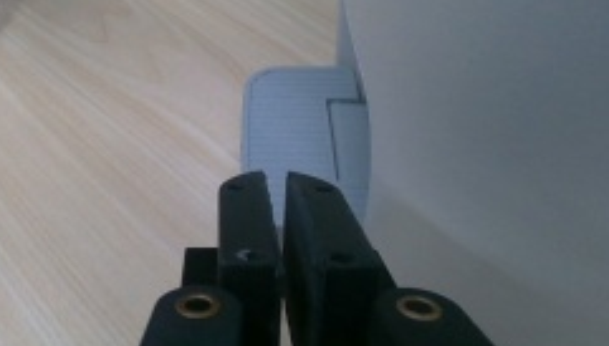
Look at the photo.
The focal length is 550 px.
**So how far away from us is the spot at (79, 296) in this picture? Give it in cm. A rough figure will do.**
The spot at (79, 296) appears at a camera distance of 16 cm.

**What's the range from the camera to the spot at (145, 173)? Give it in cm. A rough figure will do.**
The camera is separated from the spot at (145, 173) by 20 cm.

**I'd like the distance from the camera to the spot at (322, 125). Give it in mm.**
The depth of the spot at (322, 125) is 173 mm.

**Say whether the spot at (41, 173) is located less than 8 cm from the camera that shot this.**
no

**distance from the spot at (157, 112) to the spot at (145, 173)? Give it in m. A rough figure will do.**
The direct distance between the spot at (157, 112) and the spot at (145, 173) works out to 0.03 m.

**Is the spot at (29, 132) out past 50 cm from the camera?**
no

